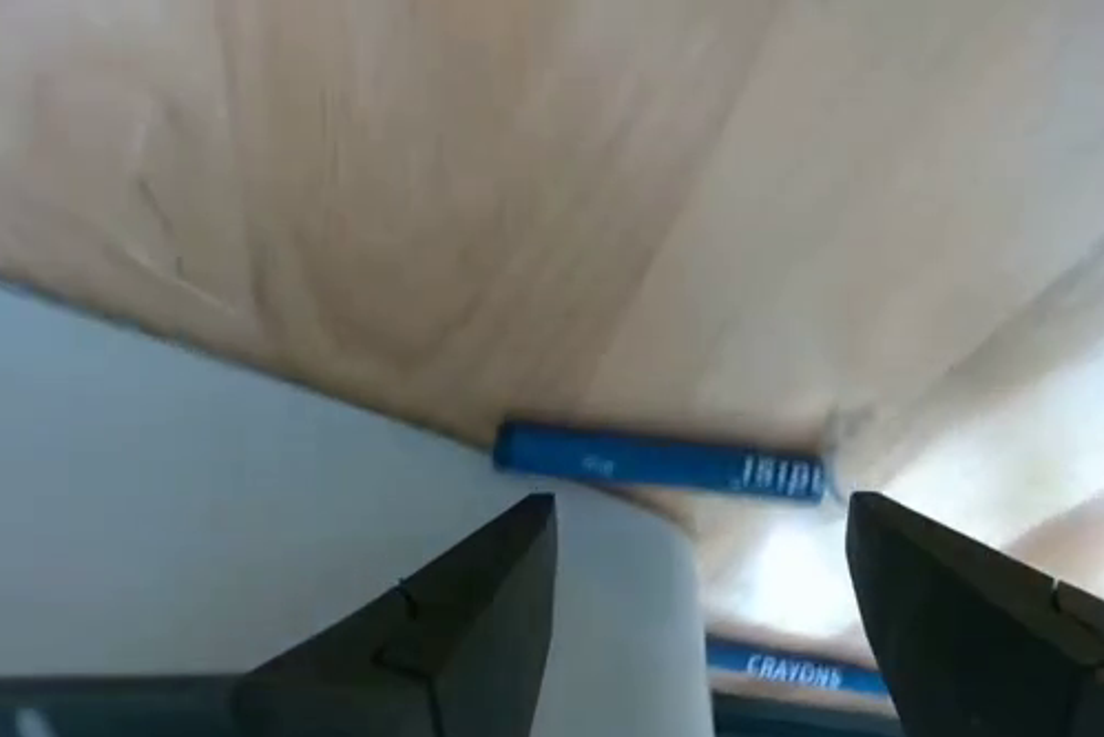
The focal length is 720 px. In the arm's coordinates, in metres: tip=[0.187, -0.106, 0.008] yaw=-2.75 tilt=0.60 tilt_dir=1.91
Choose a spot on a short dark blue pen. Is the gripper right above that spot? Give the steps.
Short dark blue pen: at (662, 463)
Spot straight below the gripper: (705, 480)
Error right in the picture ≈ -0.006 m
Error up in the picture ≈ 0.004 m
Picture right, in the arm's axes = (cos(yaw), sin(yaw)) = (cos(-2.75), sin(-2.75)) = (-0.924, -0.382)
Picture up, in the arm's axes = (-sin(yaw), cos(yaw)) = (0.382, -0.924)
Move = error right · picture right + error up · picture up = -0.006 · (-0.924, -0.382) + 0.004 · (0.382, -0.924) = (0.007, -0.001) m
Target = tip + move = (0.187, -0.106) + (0.007, -0.001) = (0.194, -0.107) m
Length of the move = √(0.007² + (-0.001)²) = 0.007 m
Lined up (within 0.02 m)? 0.007 < 0.02, so yes
